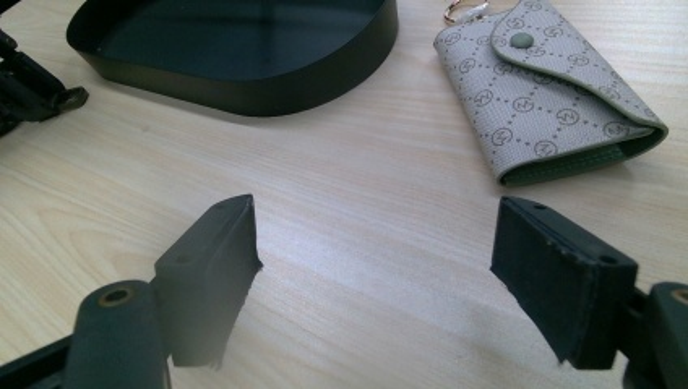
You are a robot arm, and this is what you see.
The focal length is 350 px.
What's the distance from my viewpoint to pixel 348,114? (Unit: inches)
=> About 8.1 in from the camera.
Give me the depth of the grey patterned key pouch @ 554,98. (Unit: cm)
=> I'd say 15.2 cm.
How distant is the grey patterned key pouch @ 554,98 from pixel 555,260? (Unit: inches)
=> Just about 4.2 in.
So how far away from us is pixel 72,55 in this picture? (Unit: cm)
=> About 33.3 cm.
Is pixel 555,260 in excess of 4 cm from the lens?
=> yep
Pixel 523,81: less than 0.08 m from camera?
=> nope
